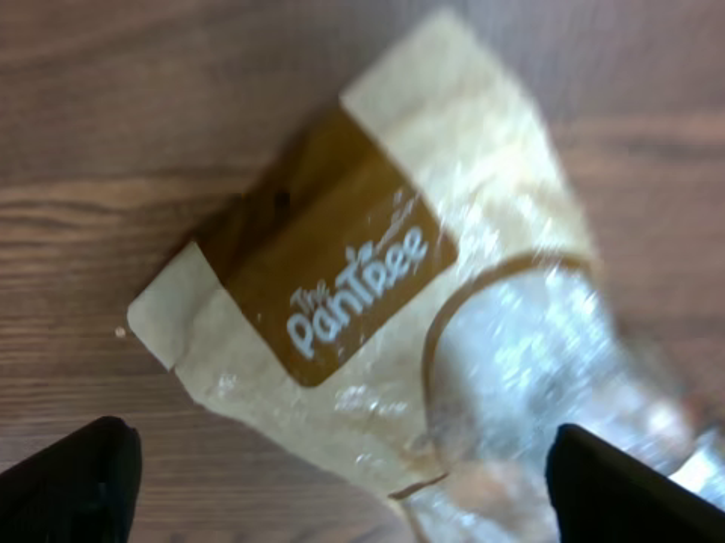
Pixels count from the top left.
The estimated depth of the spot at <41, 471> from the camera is 6.8 cm.
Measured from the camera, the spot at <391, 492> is 19.6 cm away.
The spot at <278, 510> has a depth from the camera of 21.5 cm.
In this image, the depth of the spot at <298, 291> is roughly 16.0 cm.
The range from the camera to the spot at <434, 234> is 16.0 cm.
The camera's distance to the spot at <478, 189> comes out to 16.0 cm.
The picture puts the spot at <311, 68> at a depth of 15.9 cm.
